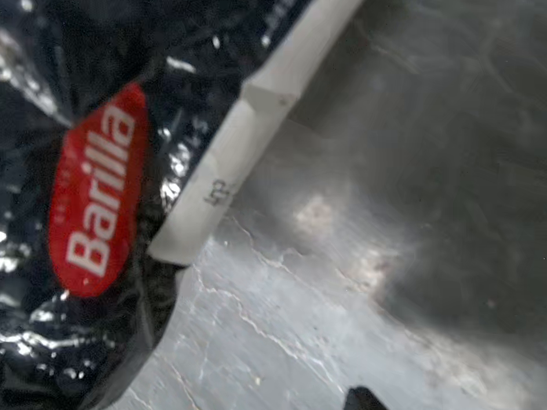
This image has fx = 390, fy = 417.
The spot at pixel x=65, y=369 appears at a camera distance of 3.0 inches.
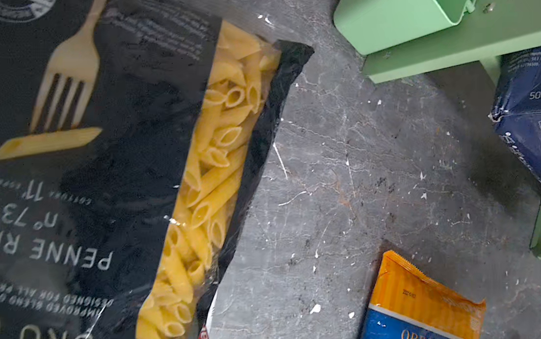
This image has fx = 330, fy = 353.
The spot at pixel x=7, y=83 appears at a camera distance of 5.5 inches.
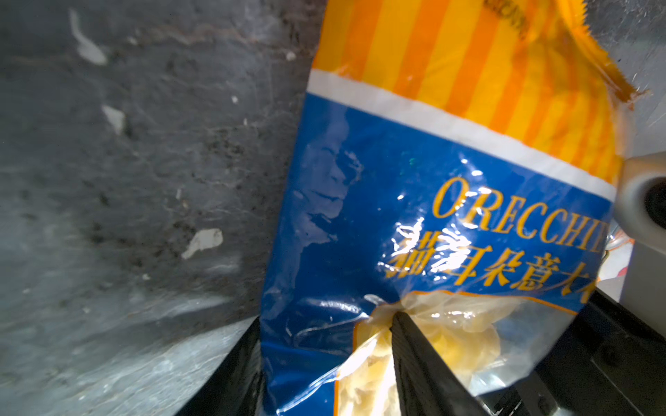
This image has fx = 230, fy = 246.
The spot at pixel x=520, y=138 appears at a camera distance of 2.6 inches.
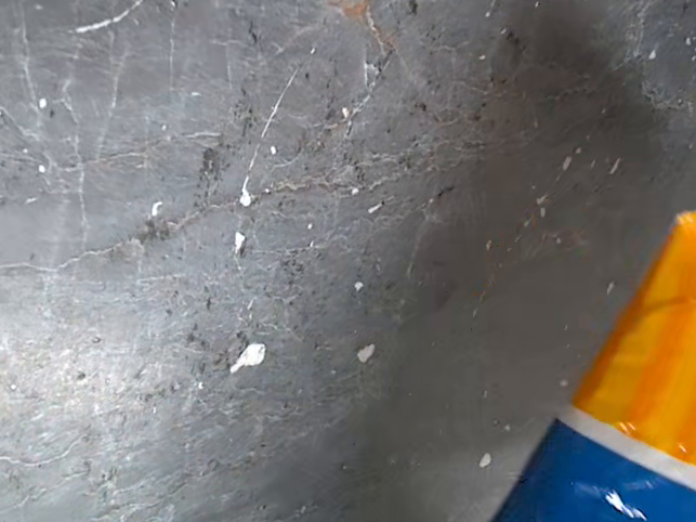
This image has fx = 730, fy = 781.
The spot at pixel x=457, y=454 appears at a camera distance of 12.9 inches.
